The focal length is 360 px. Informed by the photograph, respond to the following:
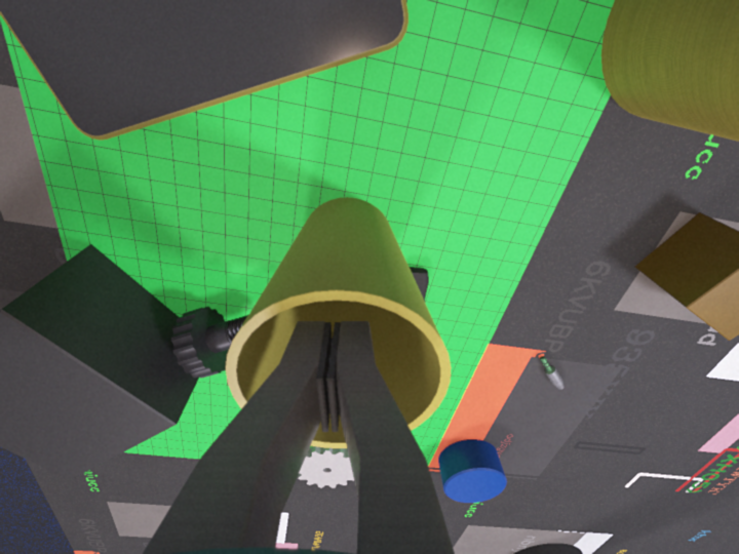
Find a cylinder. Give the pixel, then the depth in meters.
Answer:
(471, 471), 0.272 meters

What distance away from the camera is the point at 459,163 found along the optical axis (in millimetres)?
175

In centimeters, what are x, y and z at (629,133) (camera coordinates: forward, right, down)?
(17.1, 12.2, -6.7)

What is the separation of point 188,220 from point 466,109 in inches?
5.74

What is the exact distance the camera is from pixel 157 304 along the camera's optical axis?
210 mm

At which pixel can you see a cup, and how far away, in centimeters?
(354, 271), 10.6 centimeters

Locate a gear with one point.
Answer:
(326, 467)

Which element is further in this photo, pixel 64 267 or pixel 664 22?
pixel 64 267

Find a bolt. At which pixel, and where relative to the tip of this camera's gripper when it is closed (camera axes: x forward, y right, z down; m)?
[204,341], offset (0.073, -0.077, 0.011)

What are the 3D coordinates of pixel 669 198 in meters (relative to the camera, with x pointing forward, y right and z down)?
(0.189, 0.155, -0.041)

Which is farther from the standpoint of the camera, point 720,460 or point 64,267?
point 720,460

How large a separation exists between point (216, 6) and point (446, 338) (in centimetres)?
20.2

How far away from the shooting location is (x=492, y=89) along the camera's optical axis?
159 millimetres

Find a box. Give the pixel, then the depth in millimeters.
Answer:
[87, 367], 161 millimeters

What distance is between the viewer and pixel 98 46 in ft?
0.459

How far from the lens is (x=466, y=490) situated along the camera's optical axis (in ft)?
0.941

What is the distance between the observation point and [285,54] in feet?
0.469

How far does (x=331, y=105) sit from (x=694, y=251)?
0.194m

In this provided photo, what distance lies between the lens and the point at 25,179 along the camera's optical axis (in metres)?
0.175

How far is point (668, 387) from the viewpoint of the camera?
26.7cm

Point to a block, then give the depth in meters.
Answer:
[700,271], 0.179 meters

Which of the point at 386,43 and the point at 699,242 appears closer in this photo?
the point at 386,43

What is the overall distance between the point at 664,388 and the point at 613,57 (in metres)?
0.240
